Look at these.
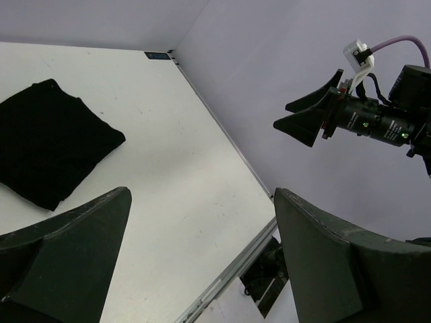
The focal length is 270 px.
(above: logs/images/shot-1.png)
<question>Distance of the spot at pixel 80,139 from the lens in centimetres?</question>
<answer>55.1</answer>
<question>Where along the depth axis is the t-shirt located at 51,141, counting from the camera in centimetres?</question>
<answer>50.8</answer>
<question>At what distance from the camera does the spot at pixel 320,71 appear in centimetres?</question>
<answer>76.1</answer>
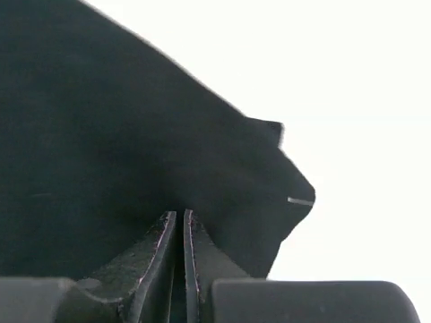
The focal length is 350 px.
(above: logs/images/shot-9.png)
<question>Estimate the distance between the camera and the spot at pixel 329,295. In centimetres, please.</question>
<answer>3.3</answer>
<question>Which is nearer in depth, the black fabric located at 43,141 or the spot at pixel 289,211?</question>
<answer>black fabric located at 43,141</answer>
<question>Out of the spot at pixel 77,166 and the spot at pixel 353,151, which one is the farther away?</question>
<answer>spot at pixel 353,151</answer>
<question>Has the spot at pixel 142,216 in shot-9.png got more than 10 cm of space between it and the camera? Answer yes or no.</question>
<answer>Yes</answer>
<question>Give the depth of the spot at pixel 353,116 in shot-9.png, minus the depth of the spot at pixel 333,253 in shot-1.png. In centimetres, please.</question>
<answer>15.9</answer>
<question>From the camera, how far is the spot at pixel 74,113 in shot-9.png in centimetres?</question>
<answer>15.5</answer>
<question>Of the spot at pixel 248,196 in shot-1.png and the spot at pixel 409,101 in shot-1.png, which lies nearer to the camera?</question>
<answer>spot at pixel 409,101 in shot-1.png</answer>
